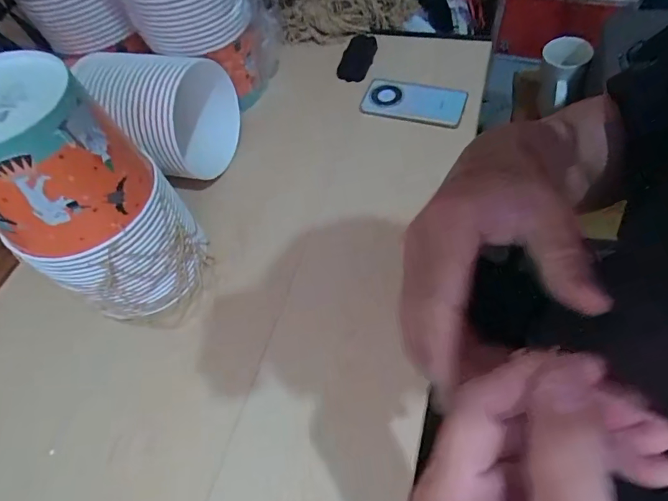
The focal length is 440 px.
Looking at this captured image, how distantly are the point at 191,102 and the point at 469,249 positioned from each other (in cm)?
51.7

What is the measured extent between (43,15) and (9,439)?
550 mm

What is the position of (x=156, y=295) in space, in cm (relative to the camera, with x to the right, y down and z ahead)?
(-21.2, 5.2, 55.2)

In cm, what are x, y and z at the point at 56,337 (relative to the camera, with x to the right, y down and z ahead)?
(-32.6, 10.1, 55.4)

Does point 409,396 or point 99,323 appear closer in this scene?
point 409,396

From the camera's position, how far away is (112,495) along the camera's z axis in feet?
1.597

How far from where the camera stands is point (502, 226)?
20.4cm

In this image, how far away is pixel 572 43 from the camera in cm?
79.7

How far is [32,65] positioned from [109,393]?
0.355 m

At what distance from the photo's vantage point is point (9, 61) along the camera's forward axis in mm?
419

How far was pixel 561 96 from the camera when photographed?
0.763 m

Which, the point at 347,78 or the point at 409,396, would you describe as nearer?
the point at 409,396

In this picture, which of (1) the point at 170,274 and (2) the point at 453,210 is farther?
(1) the point at 170,274

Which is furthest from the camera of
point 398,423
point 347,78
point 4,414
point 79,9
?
point 347,78

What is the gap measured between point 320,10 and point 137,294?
623 mm

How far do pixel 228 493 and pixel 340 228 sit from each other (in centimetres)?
32.0

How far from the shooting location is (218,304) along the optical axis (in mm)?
577

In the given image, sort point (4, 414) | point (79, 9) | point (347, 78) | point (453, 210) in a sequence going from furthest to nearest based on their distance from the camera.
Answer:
point (347, 78) → point (79, 9) → point (4, 414) → point (453, 210)

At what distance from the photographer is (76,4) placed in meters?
0.615

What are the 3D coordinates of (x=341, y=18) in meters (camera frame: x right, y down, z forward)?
(0.017, -0.447, 0.821)

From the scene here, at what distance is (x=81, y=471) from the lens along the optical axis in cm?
50.2

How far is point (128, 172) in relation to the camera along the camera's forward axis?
0.459 metres

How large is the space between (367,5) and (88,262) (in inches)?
27.46
